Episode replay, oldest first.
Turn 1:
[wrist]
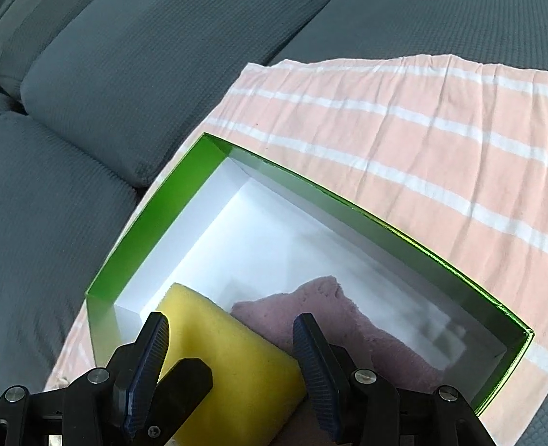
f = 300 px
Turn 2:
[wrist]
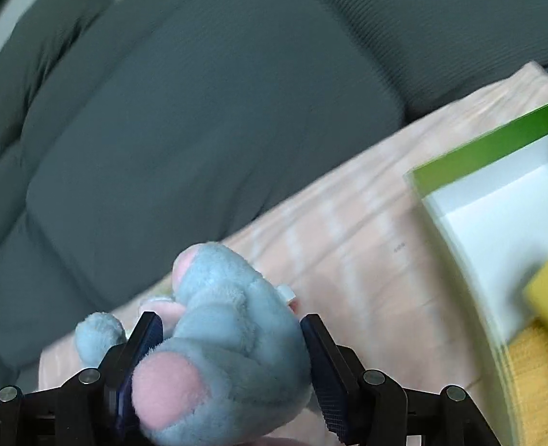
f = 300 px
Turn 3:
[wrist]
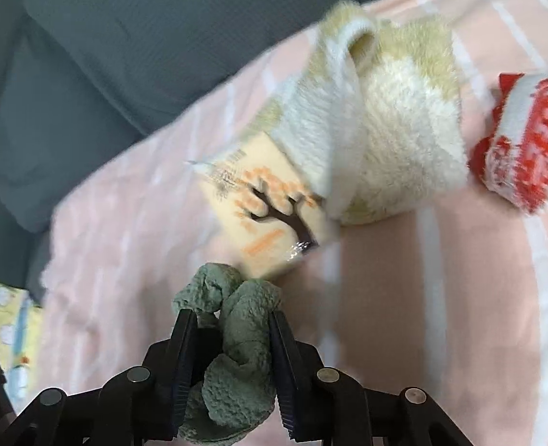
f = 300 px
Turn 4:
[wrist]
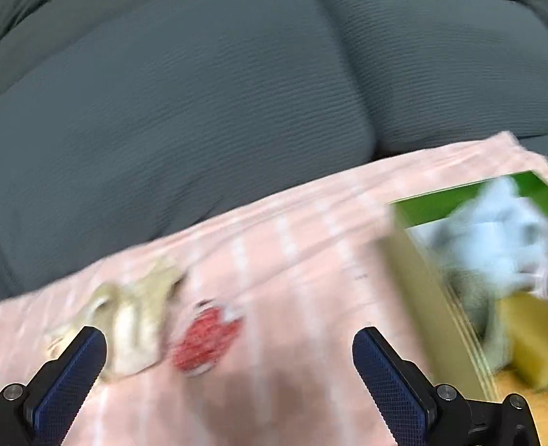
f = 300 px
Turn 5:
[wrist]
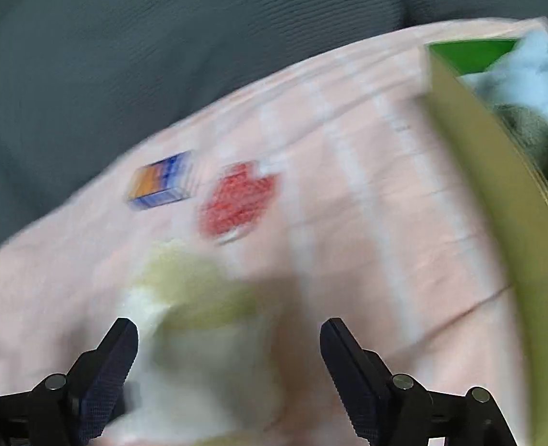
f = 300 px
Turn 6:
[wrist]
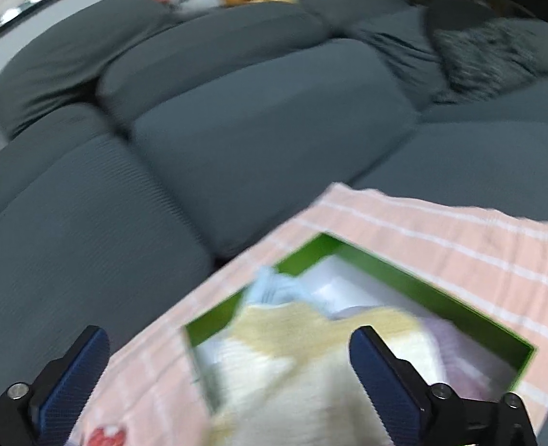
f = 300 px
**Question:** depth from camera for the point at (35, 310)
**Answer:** ~34.4 cm

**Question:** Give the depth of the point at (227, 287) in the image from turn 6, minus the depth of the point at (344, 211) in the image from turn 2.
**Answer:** 9.2 cm

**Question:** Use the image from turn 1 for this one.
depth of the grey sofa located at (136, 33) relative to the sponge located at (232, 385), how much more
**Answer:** ~25.4 cm

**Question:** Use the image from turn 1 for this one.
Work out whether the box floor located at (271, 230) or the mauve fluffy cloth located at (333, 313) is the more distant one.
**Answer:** the box floor

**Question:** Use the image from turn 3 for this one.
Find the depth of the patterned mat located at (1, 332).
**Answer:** ~54.3 cm

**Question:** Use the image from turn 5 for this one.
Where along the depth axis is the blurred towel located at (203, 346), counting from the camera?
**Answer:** ~19.1 cm

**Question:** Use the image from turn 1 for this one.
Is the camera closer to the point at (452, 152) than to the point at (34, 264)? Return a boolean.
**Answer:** true

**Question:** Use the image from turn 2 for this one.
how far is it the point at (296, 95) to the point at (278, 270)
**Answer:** ~22.7 cm

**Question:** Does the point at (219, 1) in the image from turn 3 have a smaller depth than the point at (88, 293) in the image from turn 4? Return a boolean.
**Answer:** true

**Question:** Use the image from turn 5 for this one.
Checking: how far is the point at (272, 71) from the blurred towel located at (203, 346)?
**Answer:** ~31.3 cm

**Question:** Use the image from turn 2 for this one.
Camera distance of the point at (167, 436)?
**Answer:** ~5.9 cm

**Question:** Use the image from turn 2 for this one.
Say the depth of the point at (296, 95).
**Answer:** ~36.8 cm

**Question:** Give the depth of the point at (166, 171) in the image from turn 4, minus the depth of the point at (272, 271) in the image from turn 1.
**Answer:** 11.6 cm

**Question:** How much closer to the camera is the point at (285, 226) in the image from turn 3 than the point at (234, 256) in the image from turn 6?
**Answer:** 37.0 cm

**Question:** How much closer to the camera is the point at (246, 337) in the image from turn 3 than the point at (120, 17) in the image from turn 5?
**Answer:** 14.4 cm

